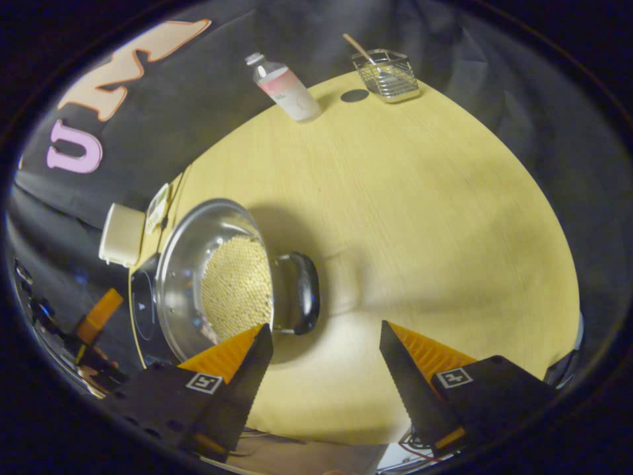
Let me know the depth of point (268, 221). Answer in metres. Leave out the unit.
0.308

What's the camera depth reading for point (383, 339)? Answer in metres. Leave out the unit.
0.132

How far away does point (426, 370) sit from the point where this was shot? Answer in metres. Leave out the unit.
0.070

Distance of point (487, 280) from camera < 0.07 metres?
No.

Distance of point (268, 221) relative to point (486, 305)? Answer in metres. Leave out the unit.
0.310

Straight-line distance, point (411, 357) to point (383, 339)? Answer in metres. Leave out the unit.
0.049

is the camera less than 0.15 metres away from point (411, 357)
Yes.

